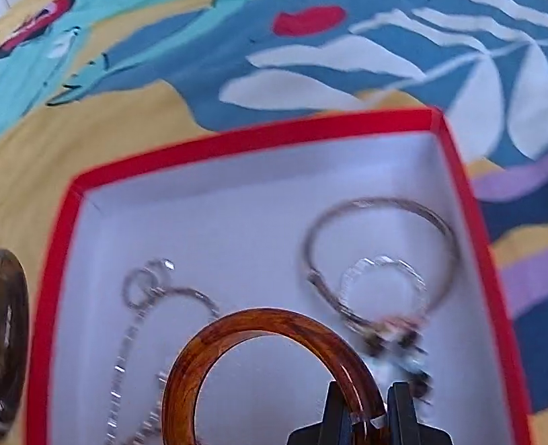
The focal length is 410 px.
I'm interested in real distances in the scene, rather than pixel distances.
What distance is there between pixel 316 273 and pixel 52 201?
8.32 inches

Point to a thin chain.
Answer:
(123, 361)

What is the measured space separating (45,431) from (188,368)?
0.325ft

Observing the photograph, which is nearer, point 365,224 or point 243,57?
point 365,224

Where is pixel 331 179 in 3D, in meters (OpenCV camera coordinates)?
(0.029, -0.023, 0.216)

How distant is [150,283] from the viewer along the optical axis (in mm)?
212

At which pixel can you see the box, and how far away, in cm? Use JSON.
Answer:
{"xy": [250, 132], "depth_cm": 20.2}

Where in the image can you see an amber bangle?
(224, 347)

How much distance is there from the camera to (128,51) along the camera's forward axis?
14.78 inches

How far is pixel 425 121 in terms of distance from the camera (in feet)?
0.619

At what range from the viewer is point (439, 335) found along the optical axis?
0.157 m

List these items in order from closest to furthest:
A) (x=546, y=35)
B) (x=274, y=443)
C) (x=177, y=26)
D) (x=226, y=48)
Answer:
(x=274, y=443), (x=546, y=35), (x=226, y=48), (x=177, y=26)

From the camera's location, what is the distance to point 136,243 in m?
0.229

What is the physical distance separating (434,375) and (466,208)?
2.77 inches

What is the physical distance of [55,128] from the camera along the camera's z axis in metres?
0.337

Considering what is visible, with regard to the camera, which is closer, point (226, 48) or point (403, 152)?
point (403, 152)

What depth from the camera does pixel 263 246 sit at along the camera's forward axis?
0.675ft

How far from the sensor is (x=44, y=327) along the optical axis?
0.593ft

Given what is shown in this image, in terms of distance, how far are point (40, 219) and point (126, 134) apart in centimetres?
8.7

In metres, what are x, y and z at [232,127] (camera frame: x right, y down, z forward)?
(-0.027, -0.060, 0.260)
